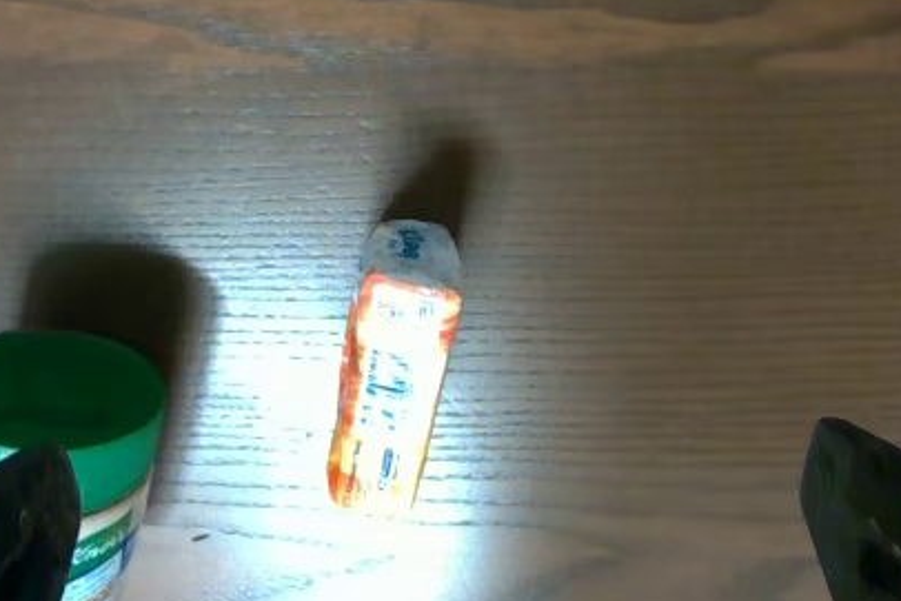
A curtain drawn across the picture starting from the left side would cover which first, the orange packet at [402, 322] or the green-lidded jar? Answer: the green-lidded jar
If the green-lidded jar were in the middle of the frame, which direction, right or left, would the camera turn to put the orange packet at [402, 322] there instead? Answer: right
